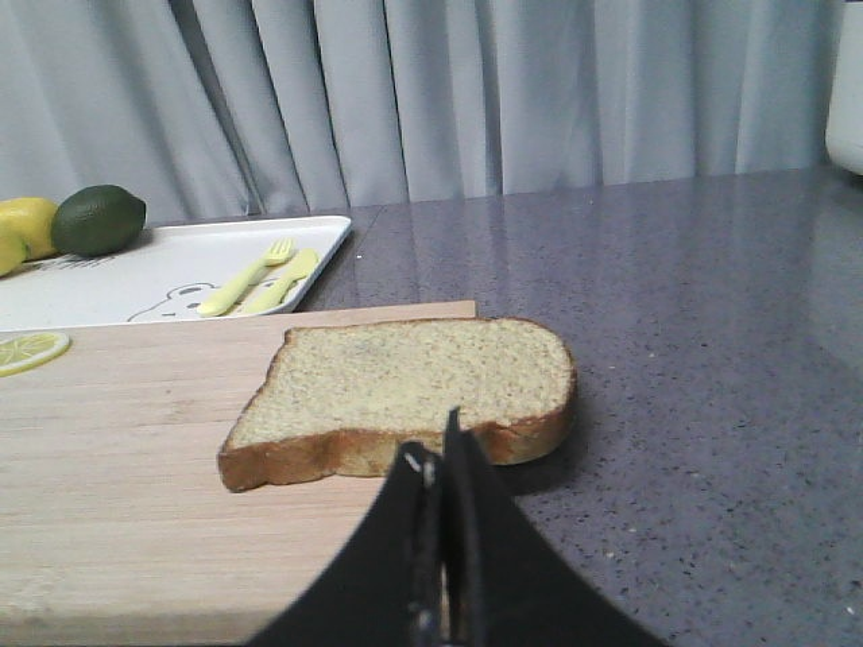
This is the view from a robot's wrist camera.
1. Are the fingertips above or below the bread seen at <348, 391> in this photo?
Below
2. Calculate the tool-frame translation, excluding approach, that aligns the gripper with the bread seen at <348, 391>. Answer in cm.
Left: 3.8 cm and down: 6.3 cm
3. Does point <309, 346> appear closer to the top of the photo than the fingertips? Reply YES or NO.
YES
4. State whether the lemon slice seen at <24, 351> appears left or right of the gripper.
Left
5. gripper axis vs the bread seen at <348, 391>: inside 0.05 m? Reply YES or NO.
NO
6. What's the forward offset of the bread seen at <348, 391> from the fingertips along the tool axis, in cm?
~15.7 cm
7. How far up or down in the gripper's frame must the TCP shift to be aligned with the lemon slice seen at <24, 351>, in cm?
Down: 9.5 cm
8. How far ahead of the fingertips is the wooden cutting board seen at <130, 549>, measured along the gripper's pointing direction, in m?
~0.090 m
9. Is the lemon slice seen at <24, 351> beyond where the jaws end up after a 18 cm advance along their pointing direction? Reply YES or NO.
YES
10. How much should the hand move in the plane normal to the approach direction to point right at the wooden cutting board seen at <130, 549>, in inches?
Left: 4.2 in and down: 3.5 in
